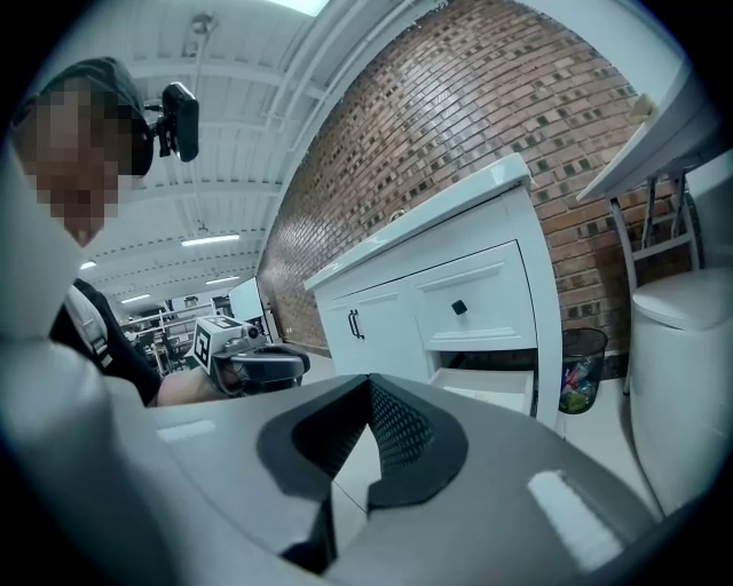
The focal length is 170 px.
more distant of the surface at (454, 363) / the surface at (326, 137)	surface at (326, 137)
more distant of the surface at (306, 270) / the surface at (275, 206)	surface at (275, 206)
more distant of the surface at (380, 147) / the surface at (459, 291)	surface at (380, 147)
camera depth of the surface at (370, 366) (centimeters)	71.0
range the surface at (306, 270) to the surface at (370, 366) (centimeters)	180.0
